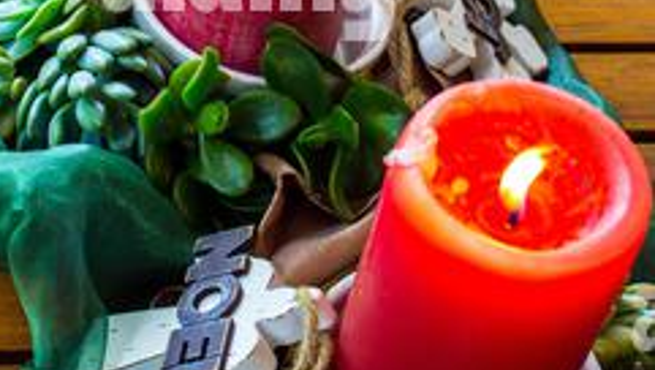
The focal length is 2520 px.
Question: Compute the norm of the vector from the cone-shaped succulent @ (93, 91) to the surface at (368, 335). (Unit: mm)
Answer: approximately 136 millimetres

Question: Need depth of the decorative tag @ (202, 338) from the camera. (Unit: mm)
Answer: approximately 766 millimetres

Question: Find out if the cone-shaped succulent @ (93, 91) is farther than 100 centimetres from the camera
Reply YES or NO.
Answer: NO

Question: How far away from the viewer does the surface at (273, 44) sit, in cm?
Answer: approximately 81.2 centimetres

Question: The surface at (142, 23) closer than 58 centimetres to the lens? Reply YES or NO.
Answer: NO

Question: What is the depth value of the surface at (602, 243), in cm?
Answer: approximately 69.4 centimetres

